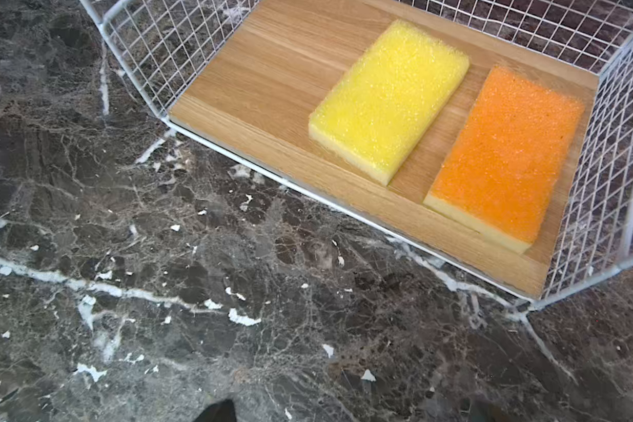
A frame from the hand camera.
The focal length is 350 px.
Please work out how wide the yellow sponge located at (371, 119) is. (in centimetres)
7.1 centimetres.
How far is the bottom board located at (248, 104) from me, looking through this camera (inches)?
10.5 inches.
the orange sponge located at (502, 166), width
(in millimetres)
67 millimetres.
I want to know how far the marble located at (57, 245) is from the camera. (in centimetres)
23.8 centimetres.
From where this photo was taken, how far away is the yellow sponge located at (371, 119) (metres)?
0.240 metres.
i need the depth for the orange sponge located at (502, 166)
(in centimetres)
22.8 centimetres.
